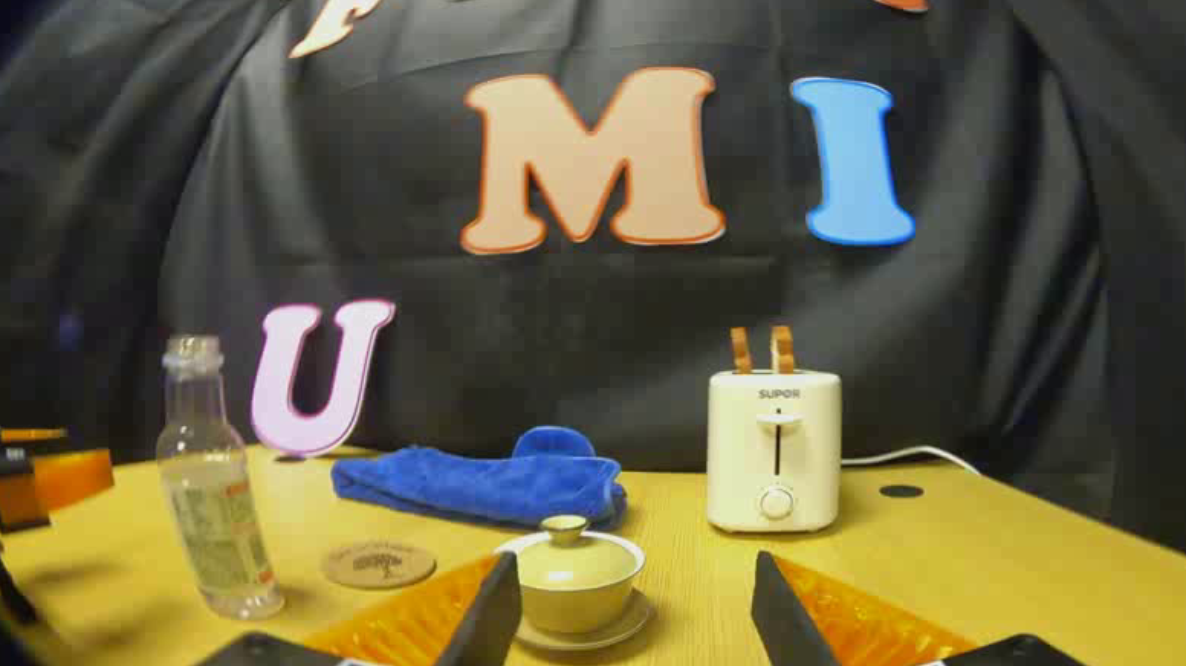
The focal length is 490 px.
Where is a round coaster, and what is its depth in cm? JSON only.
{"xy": [372, 565], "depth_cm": 31.6}
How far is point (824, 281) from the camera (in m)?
0.666
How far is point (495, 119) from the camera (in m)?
0.686
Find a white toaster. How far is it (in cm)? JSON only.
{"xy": [772, 410], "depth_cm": 42.7}
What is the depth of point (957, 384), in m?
0.616
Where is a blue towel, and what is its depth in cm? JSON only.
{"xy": [555, 478], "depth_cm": 49.4}
